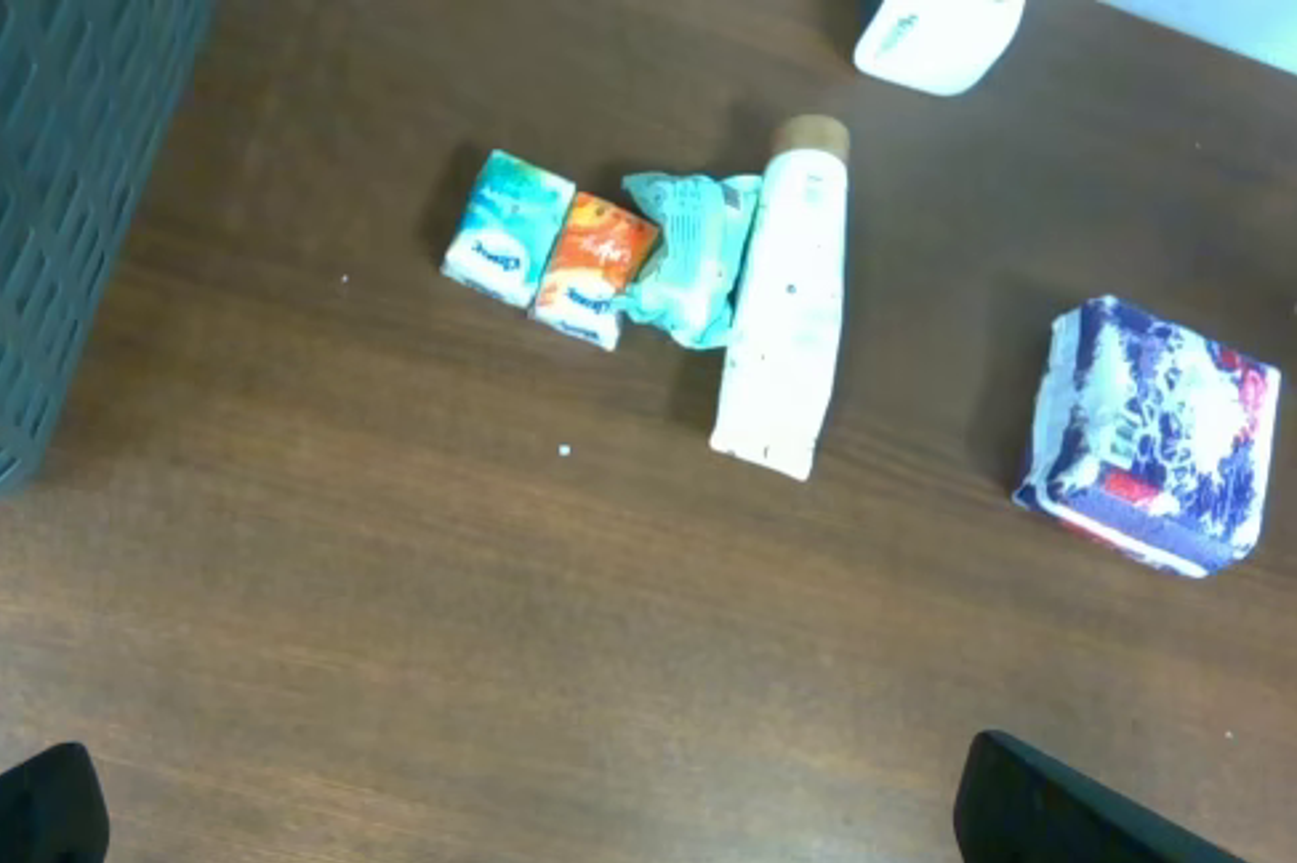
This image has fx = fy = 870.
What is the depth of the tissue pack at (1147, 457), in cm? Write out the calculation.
Actual size ~ 13.4 cm
Opposite edges: (1117, 548), (1190, 330)
Apparent size = sqrt((1190 - 1117)**2 + (548 - 330)**2) = 230 px
Distance from the camera = focal length * actual size / apparent size = 870 * 13.4 / 230 = 50.7 cm
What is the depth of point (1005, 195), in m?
0.581
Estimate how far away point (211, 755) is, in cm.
40.3
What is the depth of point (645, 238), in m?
0.476
